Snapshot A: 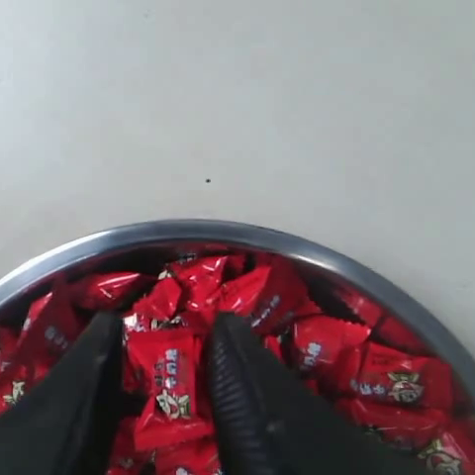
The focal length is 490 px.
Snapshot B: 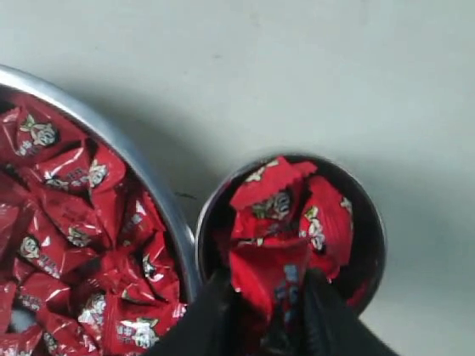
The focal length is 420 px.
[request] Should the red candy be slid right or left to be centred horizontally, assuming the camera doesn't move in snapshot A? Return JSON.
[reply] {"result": "left"}
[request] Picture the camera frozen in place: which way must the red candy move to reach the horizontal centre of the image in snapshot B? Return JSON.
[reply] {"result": "right"}
